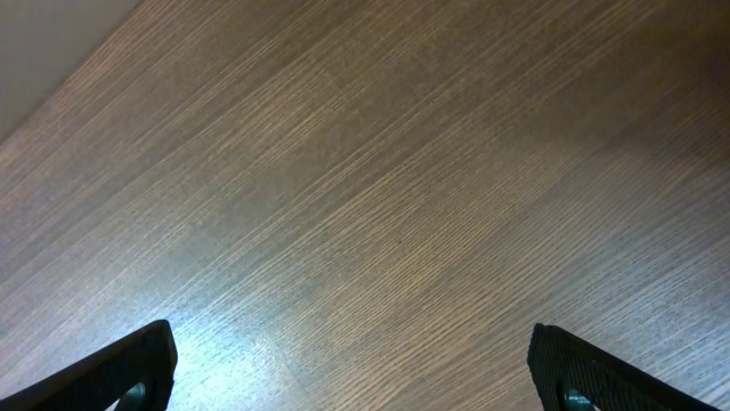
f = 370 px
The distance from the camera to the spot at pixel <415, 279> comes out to 28.0 cm.
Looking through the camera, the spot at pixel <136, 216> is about 31.6 cm away.
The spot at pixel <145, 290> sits 31.4 cm from the camera.
